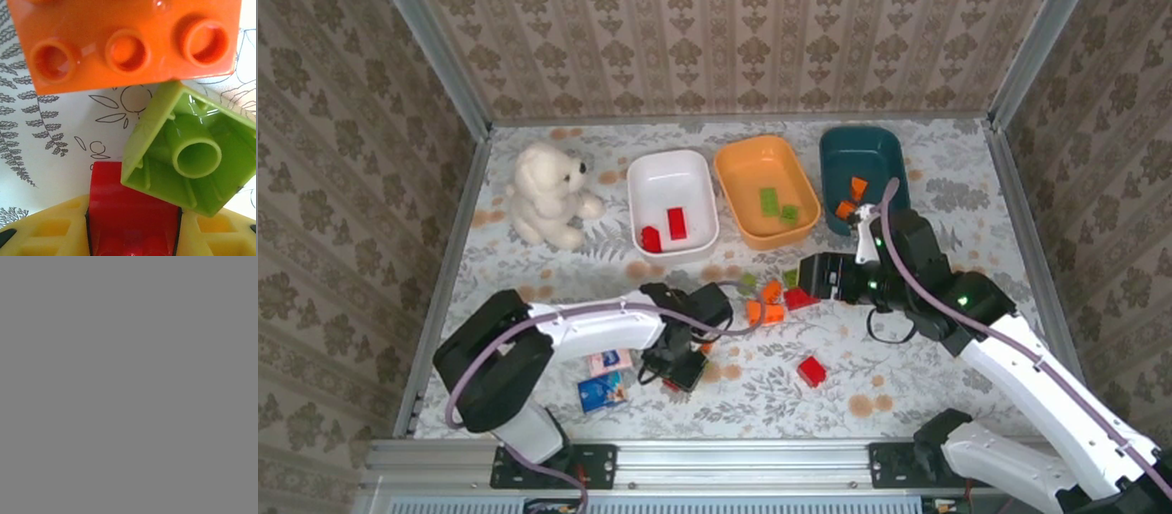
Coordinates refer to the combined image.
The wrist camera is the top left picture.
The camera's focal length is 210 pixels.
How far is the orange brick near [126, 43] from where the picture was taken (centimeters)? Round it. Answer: Roughly 4 centimeters from the viewpoint.
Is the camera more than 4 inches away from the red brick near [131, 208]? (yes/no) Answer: no
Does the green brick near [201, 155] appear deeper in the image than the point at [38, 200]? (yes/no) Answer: no
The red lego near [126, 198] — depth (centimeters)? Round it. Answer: Depth: 7 centimeters.
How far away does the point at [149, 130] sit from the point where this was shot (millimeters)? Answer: The depth is 53 millimeters.
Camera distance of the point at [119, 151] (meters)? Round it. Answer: Somewhere near 0.08 meters.
